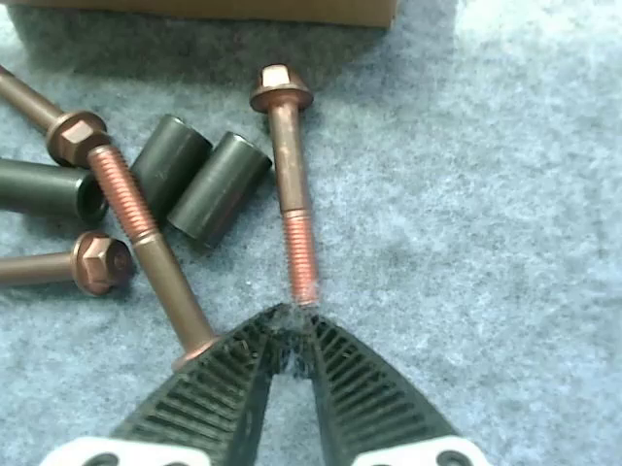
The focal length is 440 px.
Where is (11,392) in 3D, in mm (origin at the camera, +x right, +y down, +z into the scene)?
(-105, 54, 148)

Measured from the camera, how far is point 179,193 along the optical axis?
0.144m

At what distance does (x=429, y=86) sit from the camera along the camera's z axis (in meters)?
0.147

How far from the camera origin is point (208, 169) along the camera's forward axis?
0.452ft

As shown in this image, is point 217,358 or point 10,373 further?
point 10,373

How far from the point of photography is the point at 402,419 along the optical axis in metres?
0.086

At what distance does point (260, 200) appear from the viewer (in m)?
0.148

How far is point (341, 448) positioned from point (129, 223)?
0.308 feet

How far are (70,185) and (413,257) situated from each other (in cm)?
11.1

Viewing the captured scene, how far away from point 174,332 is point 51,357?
44mm

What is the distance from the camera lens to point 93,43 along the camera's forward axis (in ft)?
0.538

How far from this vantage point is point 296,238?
13.5 centimetres

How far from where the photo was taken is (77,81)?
162 mm

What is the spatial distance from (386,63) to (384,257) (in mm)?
66

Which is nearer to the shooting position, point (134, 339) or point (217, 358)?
point (217, 358)

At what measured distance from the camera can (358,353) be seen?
0.106 metres

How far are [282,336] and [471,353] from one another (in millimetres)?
61

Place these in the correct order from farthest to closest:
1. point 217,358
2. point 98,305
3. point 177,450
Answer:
point 98,305, point 217,358, point 177,450

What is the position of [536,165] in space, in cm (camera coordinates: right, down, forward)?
(6.8, -2.2, 13.9)

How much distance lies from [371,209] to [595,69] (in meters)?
0.085

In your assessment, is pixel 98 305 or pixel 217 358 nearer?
pixel 217 358

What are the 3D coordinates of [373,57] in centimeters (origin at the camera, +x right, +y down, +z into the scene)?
(1.8, -6.0, 15.1)

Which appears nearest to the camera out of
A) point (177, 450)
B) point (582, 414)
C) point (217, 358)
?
point (177, 450)
